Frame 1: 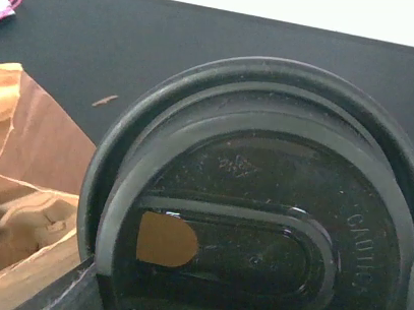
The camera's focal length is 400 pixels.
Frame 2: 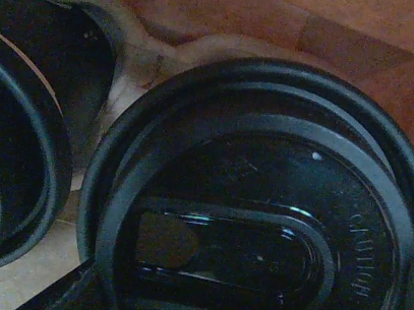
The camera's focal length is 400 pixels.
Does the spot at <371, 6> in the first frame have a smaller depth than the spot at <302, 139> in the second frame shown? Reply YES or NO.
NO
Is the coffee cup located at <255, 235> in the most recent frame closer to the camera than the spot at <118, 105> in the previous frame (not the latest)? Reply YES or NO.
YES
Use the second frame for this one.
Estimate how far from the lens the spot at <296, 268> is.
Approximately 8.7 cm
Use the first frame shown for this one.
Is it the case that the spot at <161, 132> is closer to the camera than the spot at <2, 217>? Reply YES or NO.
YES
